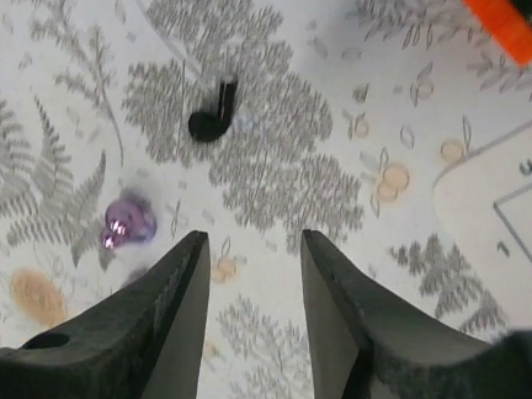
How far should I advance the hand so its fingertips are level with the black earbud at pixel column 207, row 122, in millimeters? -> Roughly 85 millimeters
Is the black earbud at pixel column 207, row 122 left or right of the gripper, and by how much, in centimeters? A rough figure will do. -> 2 centimeters left
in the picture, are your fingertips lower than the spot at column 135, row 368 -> No
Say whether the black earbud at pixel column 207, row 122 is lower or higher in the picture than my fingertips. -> Higher
